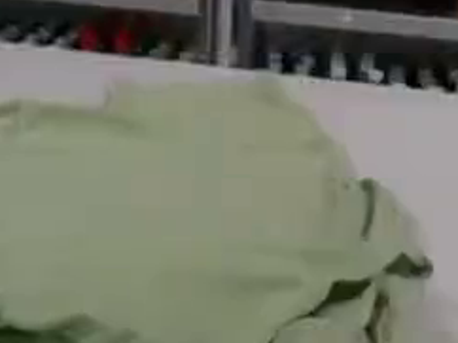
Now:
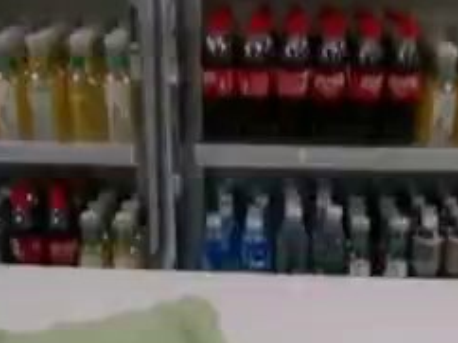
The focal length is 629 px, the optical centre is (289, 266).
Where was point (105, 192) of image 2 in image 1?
[163, 43]
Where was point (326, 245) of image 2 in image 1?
hidden
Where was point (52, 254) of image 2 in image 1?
hidden
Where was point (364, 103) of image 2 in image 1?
out of view
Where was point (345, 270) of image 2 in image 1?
hidden
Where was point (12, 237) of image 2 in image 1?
hidden
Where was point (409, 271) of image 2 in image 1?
hidden
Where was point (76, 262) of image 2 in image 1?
hidden
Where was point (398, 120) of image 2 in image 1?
out of view
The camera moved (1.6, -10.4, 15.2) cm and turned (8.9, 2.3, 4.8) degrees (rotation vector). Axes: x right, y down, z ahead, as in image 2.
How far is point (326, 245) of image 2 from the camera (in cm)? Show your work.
Same point in image 1: hidden, so can't triangulate
Depth by eye ≈ 128.2 cm
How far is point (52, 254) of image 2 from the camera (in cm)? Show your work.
Same point in image 1: hidden, so can't triangulate
Depth by eye ≈ 128.8 cm
